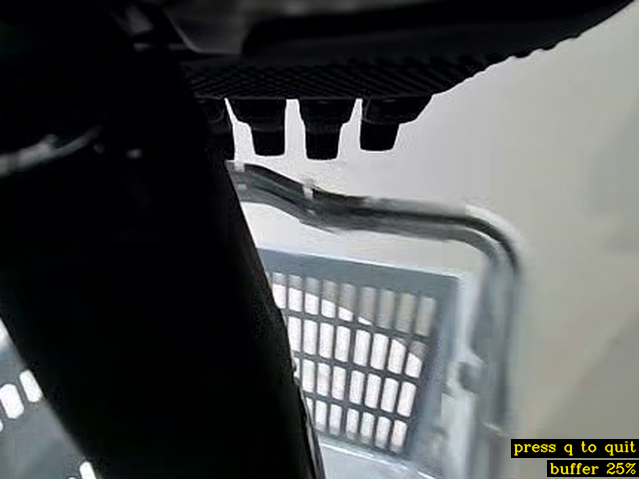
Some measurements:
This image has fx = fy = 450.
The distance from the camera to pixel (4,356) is 24.5 centimeters.
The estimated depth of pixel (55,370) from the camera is 5.1 centimeters.
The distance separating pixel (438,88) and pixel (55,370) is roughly 7.1 centimeters.
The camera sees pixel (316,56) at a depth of 6.1 centimeters.
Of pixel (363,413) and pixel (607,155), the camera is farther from pixel (607,155).
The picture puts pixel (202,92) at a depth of 7.3 centimeters.
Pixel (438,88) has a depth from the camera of 7.8 centimeters.
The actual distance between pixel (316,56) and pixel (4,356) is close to 27.1 centimeters.
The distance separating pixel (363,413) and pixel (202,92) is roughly 36.7 centimeters.
